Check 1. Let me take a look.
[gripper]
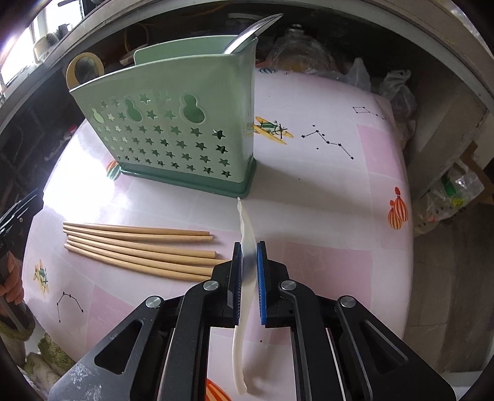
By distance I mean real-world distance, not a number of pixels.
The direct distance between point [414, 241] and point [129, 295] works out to 32.8 centimeters.
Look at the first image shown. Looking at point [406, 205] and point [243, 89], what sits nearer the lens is point [243, 89].
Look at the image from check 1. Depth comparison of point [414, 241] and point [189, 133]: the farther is point [414, 241].
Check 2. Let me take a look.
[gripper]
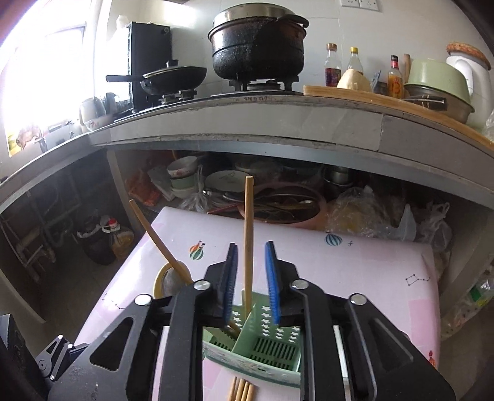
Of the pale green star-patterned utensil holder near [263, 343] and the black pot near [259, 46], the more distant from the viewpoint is the black pot.
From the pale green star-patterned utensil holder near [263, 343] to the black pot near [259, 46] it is 57.4 centimeters.
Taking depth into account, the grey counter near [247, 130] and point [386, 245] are 38.7 centimeters apart.
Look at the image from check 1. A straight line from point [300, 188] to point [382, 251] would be 11.6 centimeters long.
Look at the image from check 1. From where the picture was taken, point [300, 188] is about 20.0 centimeters away.
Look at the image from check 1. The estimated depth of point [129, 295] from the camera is 14.3 centimeters.
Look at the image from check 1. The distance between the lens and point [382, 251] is 16.2 centimeters.
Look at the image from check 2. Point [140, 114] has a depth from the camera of 40.5 centimeters.
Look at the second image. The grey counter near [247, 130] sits 29.8 centimeters from the camera.
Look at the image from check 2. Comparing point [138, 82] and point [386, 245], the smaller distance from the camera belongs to point [386, 245].
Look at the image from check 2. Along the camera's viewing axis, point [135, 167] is 79.3 centimeters out.
